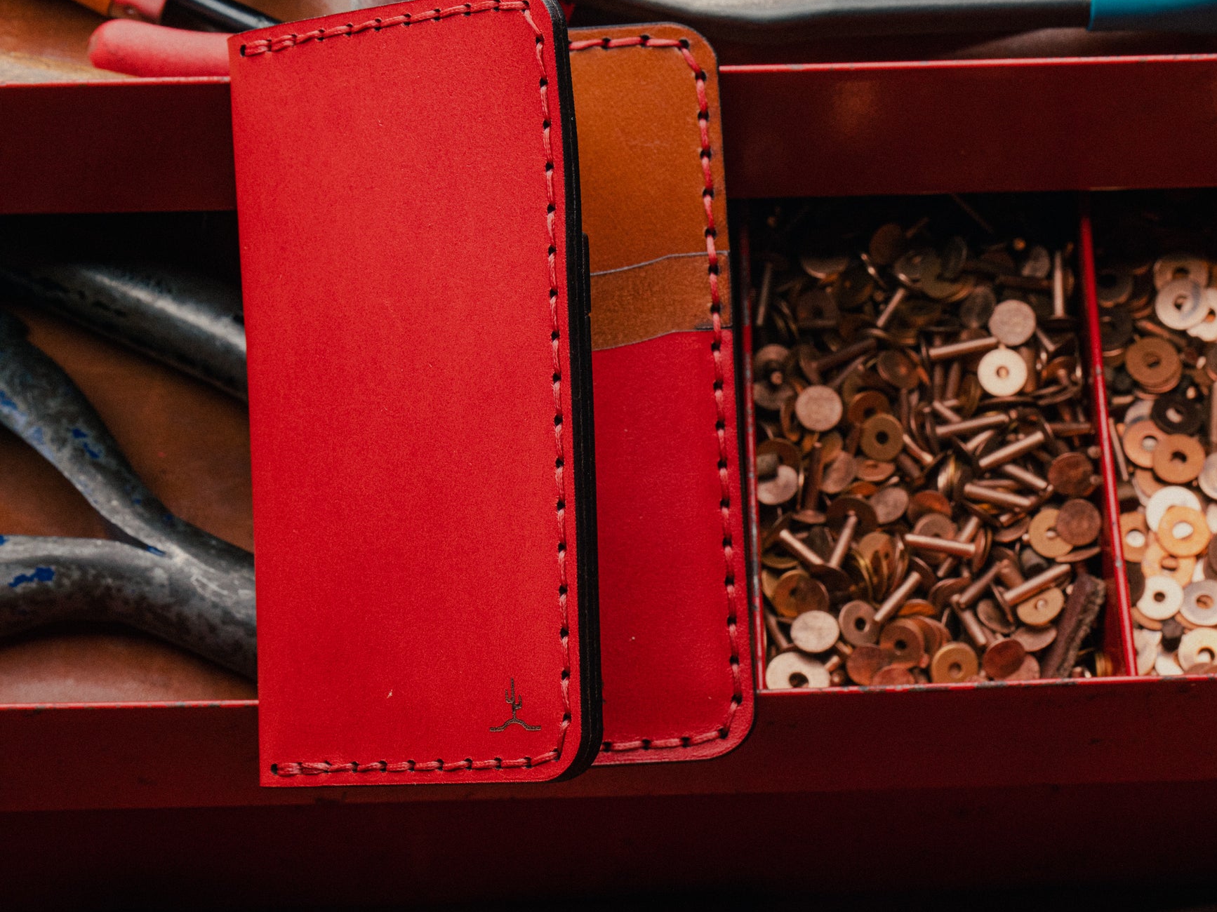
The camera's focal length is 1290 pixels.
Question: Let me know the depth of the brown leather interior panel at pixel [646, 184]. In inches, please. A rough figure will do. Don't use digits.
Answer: Eleven inches

